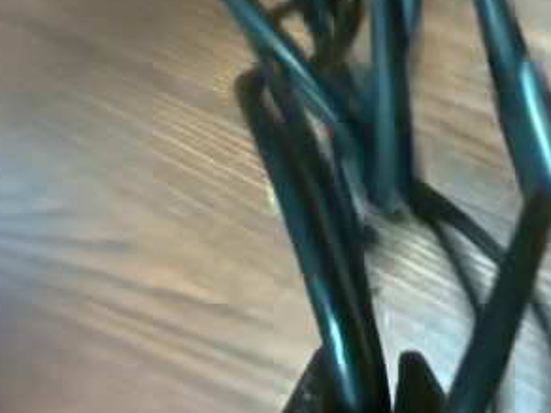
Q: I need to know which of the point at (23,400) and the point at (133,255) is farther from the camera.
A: Looks like the point at (23,400).
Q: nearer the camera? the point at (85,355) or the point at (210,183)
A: The point at (210,183), I think.
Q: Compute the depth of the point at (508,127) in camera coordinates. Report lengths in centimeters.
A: That's 21.2 cm.
